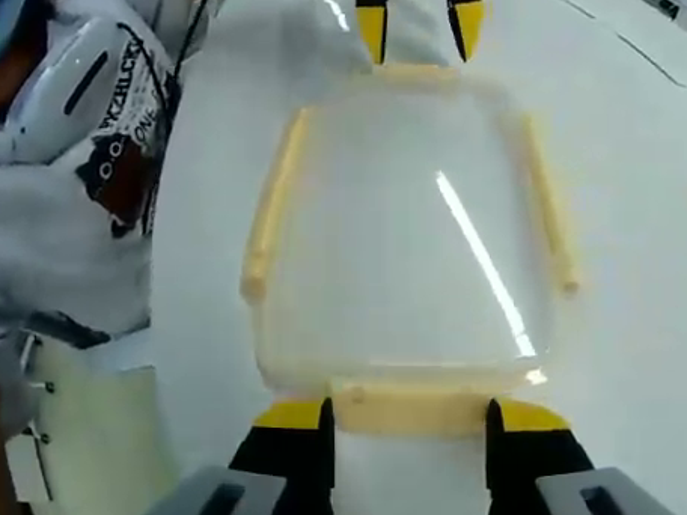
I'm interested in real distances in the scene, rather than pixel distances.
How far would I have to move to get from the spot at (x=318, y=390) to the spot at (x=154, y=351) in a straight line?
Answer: 98 mm.
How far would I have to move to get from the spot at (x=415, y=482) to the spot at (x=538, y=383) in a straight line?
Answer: 67 mm.
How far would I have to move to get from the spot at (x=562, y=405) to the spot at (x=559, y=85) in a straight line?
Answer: 242 mm.
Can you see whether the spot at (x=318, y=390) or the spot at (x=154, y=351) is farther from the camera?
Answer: The spot at (x=154, y=351).
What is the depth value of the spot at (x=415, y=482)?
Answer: 102 mm.
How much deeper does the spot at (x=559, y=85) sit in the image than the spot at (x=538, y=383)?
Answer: 79 mm.
